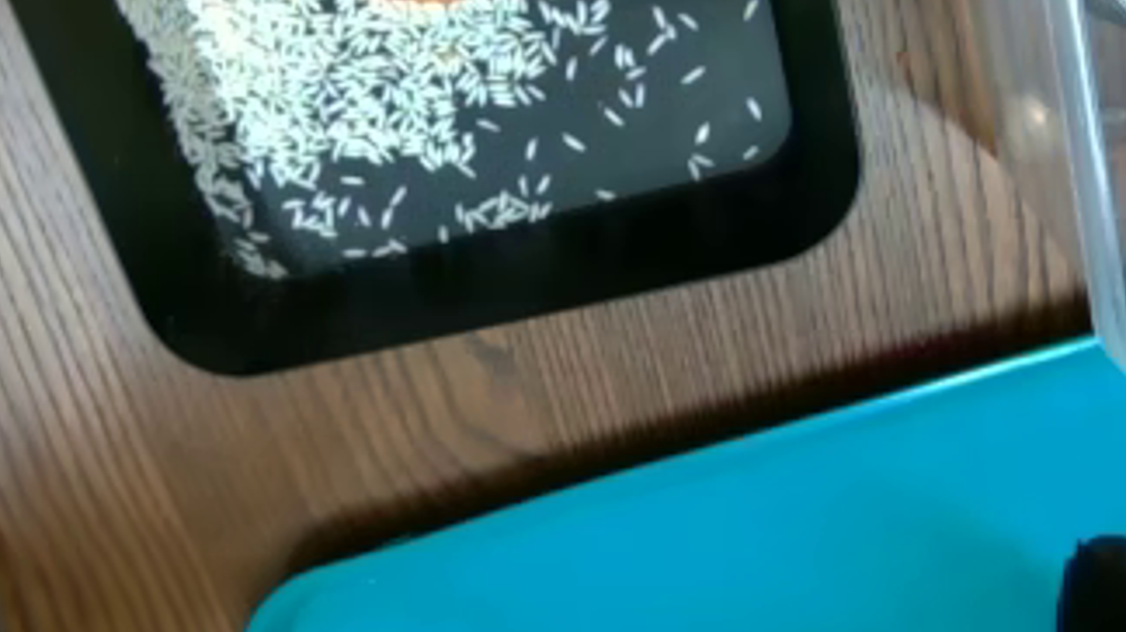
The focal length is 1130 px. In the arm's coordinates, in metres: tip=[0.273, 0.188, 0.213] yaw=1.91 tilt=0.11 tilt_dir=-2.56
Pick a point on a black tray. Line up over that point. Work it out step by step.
Black tray: at (238, 321)
Spot straight below the gripper: (545, 31)
Error right in the picture: about -0.084 m
Error up in the picture: about -0.082 m
Picture right, in the arm's axes = (cos(yaw), sin(yaw)) = (cos(1.91), sin(1.91)) = (-0.333, 0.943)
Picture up, in the arm's axes = (-sin(yaw), cos(yaw)) = (-0.943, -0.333)
Move = error right * picture right + error up * picture up = -0.084 * (-0.333, 0.943) + (-0.082) * (-0.943, -0.333) = (0.105, -0.052) m
New position = tip + move = (0.273, 0.188) + (0.105, -0.052) = (0.378, 0.136) m
Length of the move = sqrt(0.105^2 + (-0.052)^2) = 0.117 m
Lined up to begin with (within 0.02 m)? 0.117 >= 0.02, so no
